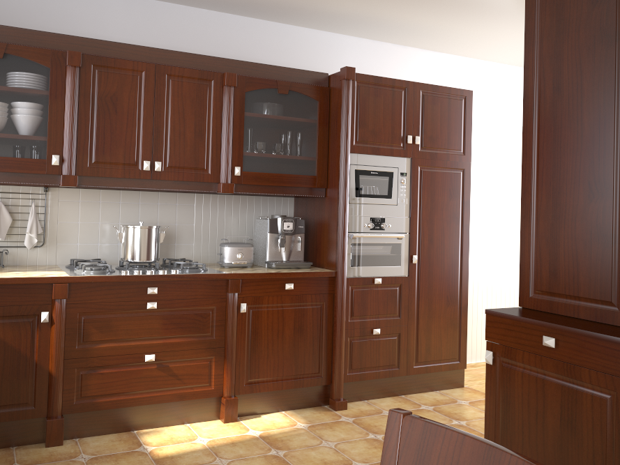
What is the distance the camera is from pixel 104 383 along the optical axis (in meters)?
3.13

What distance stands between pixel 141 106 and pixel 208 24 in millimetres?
943

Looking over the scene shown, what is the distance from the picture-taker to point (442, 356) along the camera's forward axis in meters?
4.16

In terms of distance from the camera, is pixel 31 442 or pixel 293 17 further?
pixel 293 17

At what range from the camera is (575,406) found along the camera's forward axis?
2.12m

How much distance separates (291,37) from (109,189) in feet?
5.39

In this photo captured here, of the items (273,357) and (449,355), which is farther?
(449,355)

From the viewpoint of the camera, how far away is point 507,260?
519cm

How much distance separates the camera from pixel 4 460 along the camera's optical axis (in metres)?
2.81

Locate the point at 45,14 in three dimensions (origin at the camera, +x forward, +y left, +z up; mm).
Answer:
(3429, 1514, 1248)

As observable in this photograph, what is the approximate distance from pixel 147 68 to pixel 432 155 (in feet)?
6.21

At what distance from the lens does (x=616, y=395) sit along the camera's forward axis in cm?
199

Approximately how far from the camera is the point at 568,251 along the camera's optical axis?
2339mm

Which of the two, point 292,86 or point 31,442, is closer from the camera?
point 31,442

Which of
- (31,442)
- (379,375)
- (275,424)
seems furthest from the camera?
(379,375)

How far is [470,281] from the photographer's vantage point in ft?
16.4

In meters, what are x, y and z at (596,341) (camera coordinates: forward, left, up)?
(2.05, -0.93, -0.35)

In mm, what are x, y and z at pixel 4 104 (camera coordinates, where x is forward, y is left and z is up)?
(2950, 1494, 623)

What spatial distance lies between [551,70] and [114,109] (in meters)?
2.13

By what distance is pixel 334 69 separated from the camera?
4.34 m

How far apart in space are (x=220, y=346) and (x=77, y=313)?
788 mm

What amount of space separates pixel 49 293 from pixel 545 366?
7.32 ft

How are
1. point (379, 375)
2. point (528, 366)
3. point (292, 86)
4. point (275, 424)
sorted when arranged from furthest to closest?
point (379, 375)
point (292, 86)
point (275, 424)
point (528, 366)
